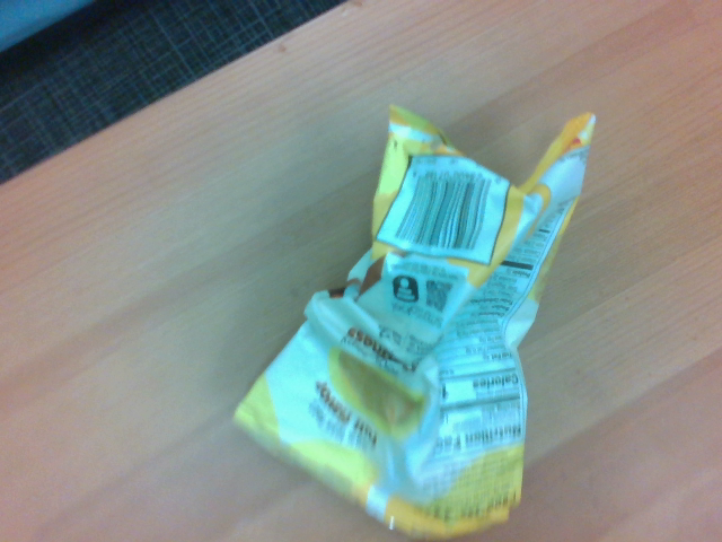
the depth at the chip bag near (446, 361)? Measure in cm. No need to be exact. Digits only. Answer: 24
I need to know: is the point at (125, 413) over 20 cm from the camera? (yes/no) Answer: Yes.
Distance of the point at (604, 218) from the lens? Measure in cm. No need to be exact. Digits only. Answer: 31
If I'm looking through this camera, how far away is the point at (429, 232)? Measure in cm. No need to be exact. Digits only. Answer: 23
How far into the scene is the point at (152, 129), counting from the camera? Measure in cm. No need to be exact. Digits only. Answer: 29
depth from camera for the point at (336, 29)
Measure in cm. No need to be exact. Digits only. Answer: 30
Depth of the point at (681, 125) from the viewer? Measure in cm. No need to be exact. Digits only. Answer: 31
Distance of the point at (539, 479) from the lens? Measure in cm. No need to be exact. Digits only. Answer: 31
